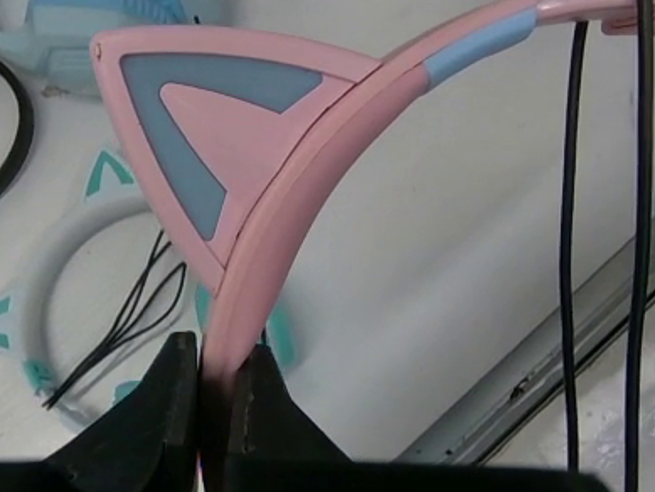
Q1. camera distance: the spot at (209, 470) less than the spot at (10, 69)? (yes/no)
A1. Yes.

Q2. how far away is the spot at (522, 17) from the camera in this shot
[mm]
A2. Approx. 123 millimetres.

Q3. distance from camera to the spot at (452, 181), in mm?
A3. Approx. 524 millimetres.

